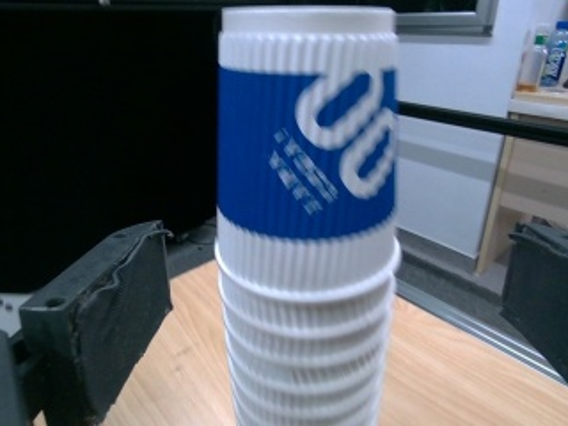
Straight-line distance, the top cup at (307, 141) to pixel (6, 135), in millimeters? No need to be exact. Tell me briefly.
Somewhere around 1160 mm.
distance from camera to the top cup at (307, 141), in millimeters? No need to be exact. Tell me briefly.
Roughly 120 mm from the viewpoint.
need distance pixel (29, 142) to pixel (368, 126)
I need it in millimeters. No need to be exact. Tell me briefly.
1177 mm or so.
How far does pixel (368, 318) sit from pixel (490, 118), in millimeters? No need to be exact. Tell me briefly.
That's roughly 1099 mm.
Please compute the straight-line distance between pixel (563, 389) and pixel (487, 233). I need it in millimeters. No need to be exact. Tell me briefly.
Roughly 1198 mm.
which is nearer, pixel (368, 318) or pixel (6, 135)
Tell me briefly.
The nearer one is pixel (368, 318).
